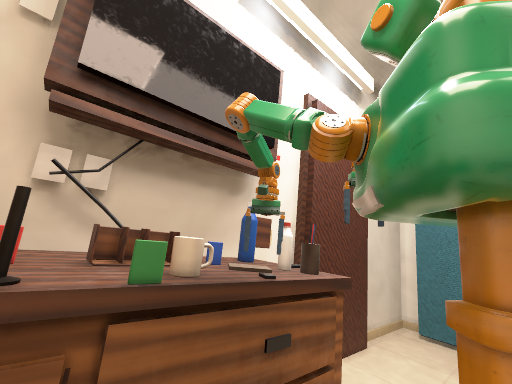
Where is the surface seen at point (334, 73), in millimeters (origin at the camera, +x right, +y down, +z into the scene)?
(820, -1239, 2511)

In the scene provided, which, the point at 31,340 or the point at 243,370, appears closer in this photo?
the point at 31,340

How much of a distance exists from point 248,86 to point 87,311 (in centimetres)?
131.8

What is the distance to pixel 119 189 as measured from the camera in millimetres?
1131

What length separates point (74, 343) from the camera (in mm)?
378

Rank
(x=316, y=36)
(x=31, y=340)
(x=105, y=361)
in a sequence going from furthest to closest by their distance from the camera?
(x=316, y=36)
(x=105, y=361)
(x=31, y=340)

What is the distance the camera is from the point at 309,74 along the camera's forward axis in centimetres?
221.7

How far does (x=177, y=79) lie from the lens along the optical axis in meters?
1.116

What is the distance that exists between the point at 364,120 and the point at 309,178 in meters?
1.552

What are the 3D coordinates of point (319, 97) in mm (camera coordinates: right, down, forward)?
(605, -900, 2289)

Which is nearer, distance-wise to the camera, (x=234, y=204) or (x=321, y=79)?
(x=234, y=204)

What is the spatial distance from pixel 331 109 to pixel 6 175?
86.39 inches

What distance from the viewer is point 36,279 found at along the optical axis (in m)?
0.405

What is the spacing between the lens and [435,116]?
0.214 m

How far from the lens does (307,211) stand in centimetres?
191.1

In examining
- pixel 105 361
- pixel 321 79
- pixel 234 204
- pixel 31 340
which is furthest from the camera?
pixel 321 79

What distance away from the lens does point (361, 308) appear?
222.7cm

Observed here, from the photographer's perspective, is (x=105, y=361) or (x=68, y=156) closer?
(x=105, y=361)

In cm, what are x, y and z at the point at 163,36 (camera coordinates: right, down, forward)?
(-42.0, -70.6, 109.1)

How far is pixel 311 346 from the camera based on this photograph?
0.712m

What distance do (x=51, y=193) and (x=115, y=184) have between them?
0.759 ft

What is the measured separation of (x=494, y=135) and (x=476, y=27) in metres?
0.117

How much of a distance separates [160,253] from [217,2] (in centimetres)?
179.2
